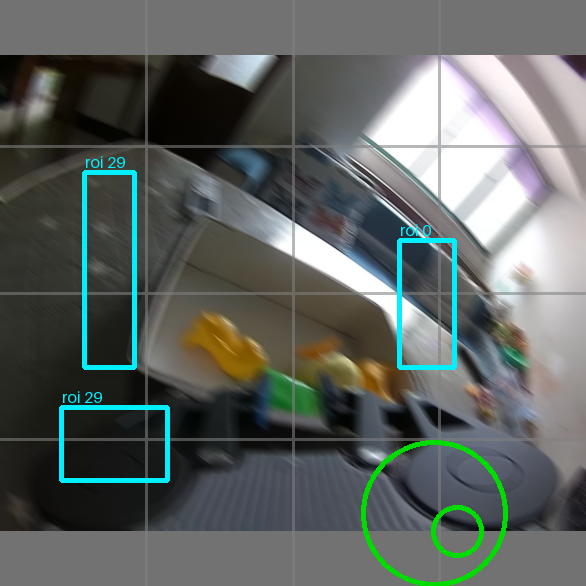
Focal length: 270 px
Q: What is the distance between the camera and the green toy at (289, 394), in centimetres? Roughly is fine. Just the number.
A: 22
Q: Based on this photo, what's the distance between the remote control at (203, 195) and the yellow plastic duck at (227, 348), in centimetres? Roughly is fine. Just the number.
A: 31
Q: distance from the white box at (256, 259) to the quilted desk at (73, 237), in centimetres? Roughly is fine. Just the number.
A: 22
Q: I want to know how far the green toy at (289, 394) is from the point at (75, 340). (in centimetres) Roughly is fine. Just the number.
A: 19
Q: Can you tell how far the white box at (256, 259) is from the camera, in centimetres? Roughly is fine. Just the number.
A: 30
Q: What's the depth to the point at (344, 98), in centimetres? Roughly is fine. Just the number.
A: 140
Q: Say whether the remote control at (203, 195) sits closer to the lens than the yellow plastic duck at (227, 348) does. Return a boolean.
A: False
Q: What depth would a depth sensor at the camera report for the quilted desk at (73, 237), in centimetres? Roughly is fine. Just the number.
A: 22
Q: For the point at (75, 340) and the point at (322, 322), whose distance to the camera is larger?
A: point at (322, 322)
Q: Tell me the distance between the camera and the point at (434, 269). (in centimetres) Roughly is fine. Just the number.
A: 190
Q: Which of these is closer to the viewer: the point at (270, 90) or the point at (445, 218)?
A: point at (270, 90)
